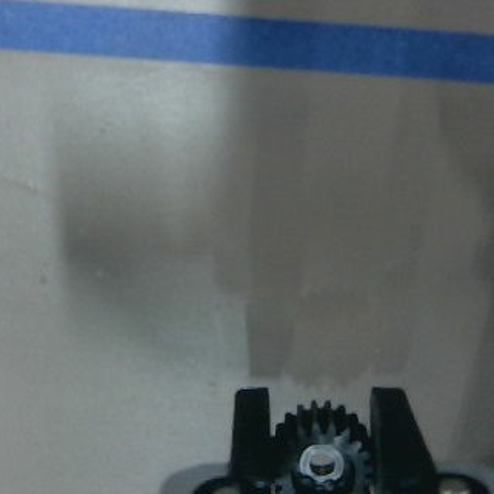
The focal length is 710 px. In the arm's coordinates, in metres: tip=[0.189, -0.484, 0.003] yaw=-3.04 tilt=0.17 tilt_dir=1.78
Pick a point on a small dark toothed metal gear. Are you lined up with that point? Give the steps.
Small dark toothed metal gear: at (323, 442)
Where the gripper would land: (319, 432)
Error right in the image ≈ 0.000 m
Error up in the image ≈ 0.008 m
Image right, in the arm's axes = (cos(yaw), sin(yaw)) = (cos(-3.04), sin(-3.04)) = (-0.995, -0.101)
Image up, in the arm's axes = (-sin(yaw), cos(yaw)) = (0.101, -0.995)
Move = error right × image right + error up × image up = 0.000 × (-0.995, -0.101) + 0.008 × (0.101, -0.995) = (0.001, -0.008) m
Goal = tip + move = (0.189, -0.484) + (0.001, -0.008) = (0.190, -0.492) m
Distance to move = √(0.001² + (-0.008)²) = 0.008 m
Lined up (within 0.02 m)? 0.008 < 0.02, so yes
